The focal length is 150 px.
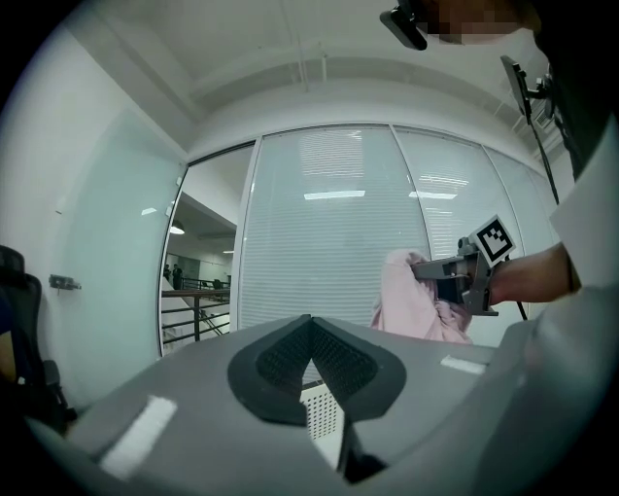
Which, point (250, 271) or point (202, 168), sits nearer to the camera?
point (250, 271)

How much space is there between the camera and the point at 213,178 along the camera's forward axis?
188.9 centimetres

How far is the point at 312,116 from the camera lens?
1.06 meters

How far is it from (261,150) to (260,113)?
2.206 feet

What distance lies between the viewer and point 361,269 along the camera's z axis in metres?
0.74

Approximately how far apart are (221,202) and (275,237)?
1.90 meters

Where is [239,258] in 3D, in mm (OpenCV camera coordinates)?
(-424, 63, 838)

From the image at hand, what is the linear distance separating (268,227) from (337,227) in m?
0.41

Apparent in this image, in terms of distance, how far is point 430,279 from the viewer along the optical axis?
0.701 feet

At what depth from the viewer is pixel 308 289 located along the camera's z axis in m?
0.76

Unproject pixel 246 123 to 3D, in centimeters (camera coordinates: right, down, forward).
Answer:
(-66.5, -132.0, 119.1)

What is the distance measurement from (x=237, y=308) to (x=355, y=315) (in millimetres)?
657

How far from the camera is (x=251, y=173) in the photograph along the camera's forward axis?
98.3 cm

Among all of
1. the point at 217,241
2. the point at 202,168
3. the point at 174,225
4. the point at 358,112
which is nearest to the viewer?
the point at 358,112

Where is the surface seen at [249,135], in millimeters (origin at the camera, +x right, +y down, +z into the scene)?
(-563, -1052, 1113)

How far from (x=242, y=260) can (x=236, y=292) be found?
0.639ft

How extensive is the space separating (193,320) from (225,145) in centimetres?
218.5

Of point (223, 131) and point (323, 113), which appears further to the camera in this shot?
point (223, 131)

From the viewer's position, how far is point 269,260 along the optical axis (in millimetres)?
824

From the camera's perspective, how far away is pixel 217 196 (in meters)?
2.03

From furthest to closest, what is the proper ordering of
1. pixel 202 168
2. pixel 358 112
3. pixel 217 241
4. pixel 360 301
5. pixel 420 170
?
pixel 217 241
pixel 202 168
pixel 358 112
pixel 420 170
pixel 360 301

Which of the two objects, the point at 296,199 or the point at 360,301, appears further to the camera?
the point at 296,199

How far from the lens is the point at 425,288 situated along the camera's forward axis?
225mm
